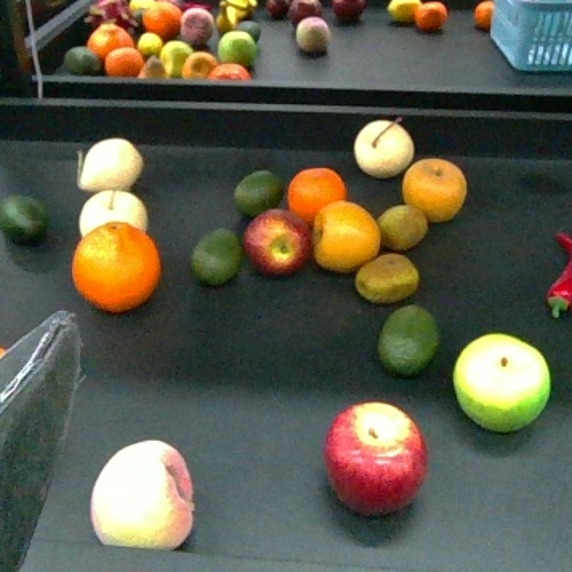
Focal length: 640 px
left or right: which way does the green apple at column 503, row 380 go to reach the red apple at column 277, row 241? Left
Which is it for the red apple at column 277, row 241 to reach the blue basket at column 548, row 20: farther from the camera, or closer to it? Farther
The green apple at column 503, row 380 is the target. Which way does the avocado have to move in the image to reach it, right or left? Right
